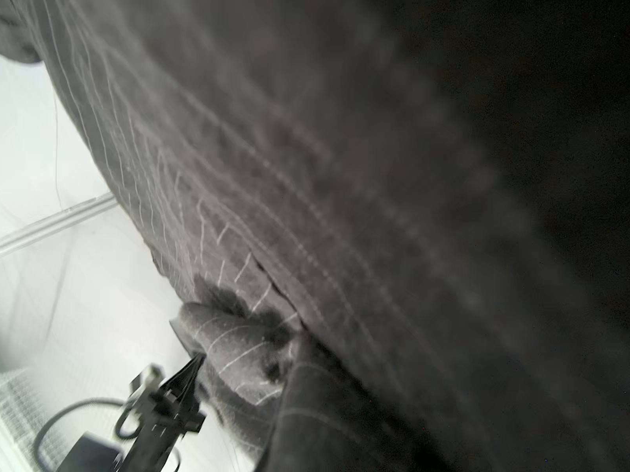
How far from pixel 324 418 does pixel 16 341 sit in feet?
2.852

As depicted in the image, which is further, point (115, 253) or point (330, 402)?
point (115, 253)

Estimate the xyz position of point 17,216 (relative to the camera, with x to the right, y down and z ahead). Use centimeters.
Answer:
(-67.8, -4.1, 54.6)

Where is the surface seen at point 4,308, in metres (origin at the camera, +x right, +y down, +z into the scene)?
(-0.726, 0.159, 0.561)

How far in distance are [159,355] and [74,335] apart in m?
0.204

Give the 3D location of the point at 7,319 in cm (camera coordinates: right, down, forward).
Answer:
(-71.5, 18.3, 56.0)

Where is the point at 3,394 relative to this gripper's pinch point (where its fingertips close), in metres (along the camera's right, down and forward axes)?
(-0.672, 0.276, 0.434)

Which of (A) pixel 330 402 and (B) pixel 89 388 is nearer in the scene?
(A) pixel 330 402

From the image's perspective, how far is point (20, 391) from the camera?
54.6 cm

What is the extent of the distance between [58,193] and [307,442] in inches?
32.04

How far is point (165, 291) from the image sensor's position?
72.7cm

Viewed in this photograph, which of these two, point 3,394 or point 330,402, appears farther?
point 3,394

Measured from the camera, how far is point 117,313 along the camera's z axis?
66.4 centimetres

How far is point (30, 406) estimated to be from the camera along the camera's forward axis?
0.549 meters

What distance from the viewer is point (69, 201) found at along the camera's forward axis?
0.629m

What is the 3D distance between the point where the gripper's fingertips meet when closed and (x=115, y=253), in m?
0.807

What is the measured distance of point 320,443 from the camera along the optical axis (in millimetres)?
63

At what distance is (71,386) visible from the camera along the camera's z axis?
590mm

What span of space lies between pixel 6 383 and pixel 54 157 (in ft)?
1.587

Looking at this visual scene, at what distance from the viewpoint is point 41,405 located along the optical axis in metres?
0.557

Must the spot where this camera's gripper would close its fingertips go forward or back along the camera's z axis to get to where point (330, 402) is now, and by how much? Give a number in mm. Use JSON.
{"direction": "back", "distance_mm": 20}

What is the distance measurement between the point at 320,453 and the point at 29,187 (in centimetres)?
76.5

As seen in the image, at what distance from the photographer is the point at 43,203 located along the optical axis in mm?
573
